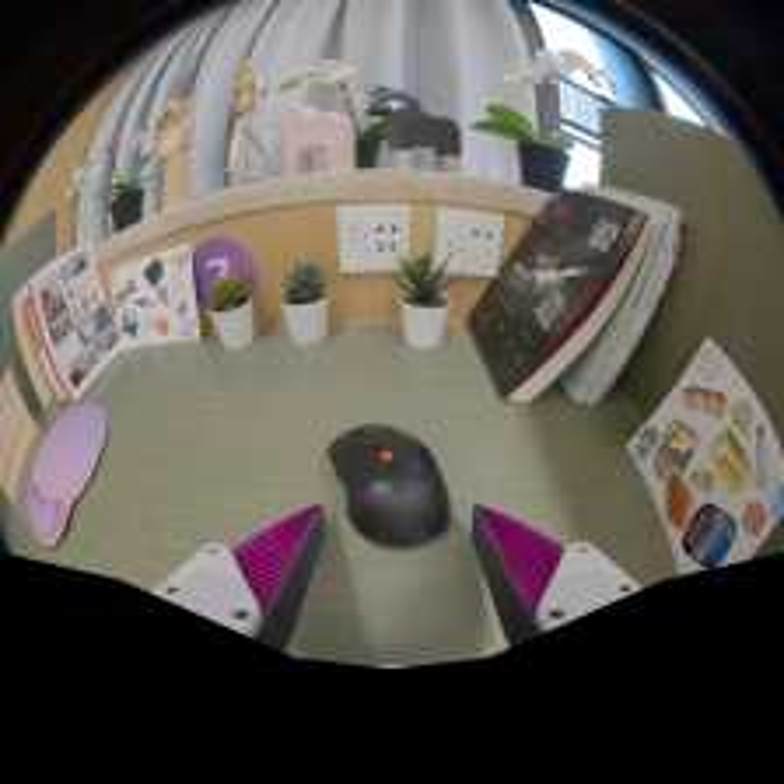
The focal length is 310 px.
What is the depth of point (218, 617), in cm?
5.6
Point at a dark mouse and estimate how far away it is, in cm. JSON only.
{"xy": [397, 491], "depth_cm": 18.0}
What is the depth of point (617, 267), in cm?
19.4
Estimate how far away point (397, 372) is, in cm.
33.4
